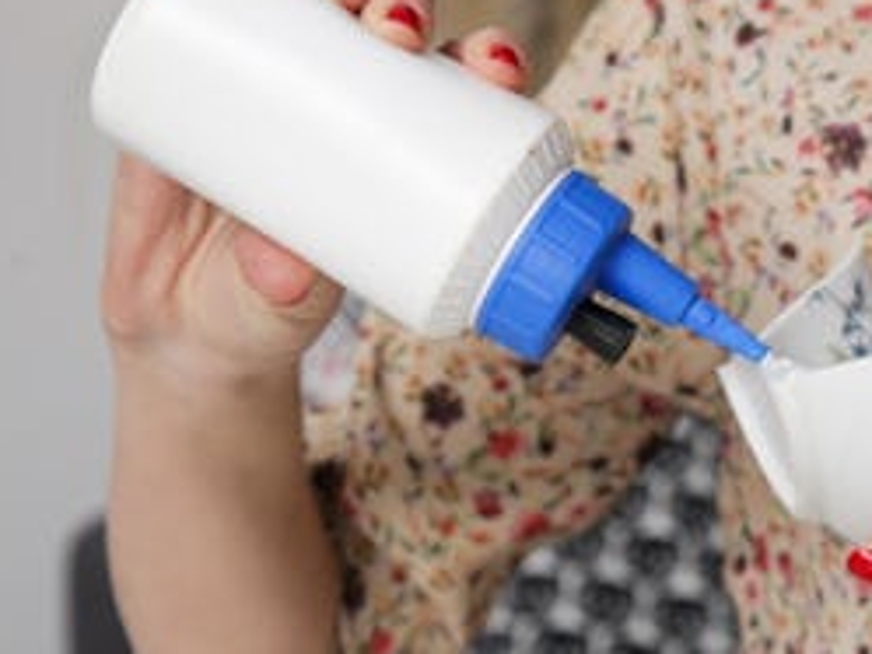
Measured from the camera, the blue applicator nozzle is 39.2 in away.
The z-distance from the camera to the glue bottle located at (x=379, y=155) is 38.5 in.
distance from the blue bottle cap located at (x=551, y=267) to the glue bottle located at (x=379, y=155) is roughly 2.2 in
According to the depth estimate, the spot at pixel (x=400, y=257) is 38.4 in from the camera.
